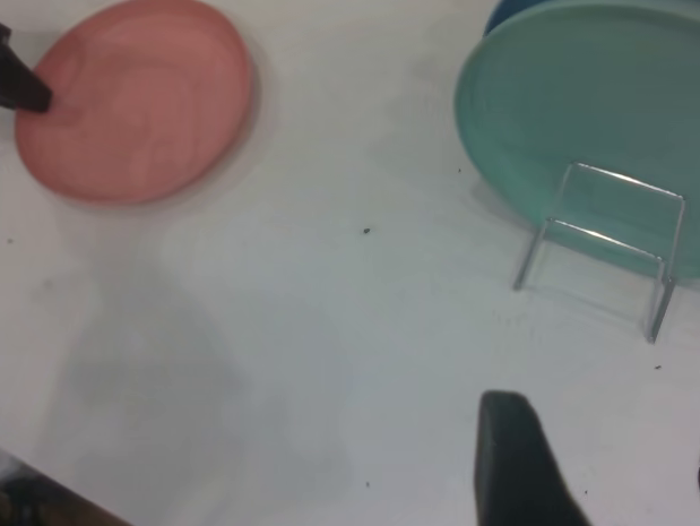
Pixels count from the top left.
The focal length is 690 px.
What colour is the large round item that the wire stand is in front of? Teal green
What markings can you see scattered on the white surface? Small dark specks
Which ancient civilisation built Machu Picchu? Machu Picchu was built by the Inca civilisation.
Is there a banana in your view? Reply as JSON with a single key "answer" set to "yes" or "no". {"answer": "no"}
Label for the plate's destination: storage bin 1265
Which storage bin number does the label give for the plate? The label gives storage bin 1265 for the plate.
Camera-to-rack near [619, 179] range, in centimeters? 40.6
